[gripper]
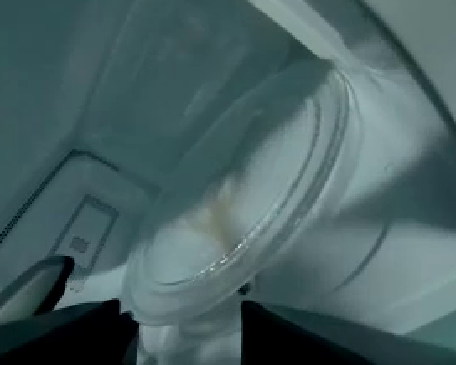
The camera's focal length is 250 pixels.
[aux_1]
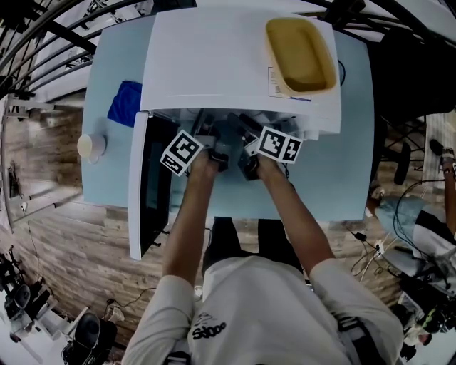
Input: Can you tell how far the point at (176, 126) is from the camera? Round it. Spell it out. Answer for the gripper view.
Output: thirty-three centimetres
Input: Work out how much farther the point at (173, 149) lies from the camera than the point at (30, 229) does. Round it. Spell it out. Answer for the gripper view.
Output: twelve centimetres
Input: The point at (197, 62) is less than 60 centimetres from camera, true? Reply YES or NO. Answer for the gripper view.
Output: YES
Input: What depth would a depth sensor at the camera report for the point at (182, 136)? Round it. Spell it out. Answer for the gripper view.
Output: thirty-four centimetres
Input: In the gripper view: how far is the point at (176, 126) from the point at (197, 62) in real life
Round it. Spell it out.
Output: nine centimetres
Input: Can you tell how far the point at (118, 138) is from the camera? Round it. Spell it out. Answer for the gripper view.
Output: thirty-three centimetres
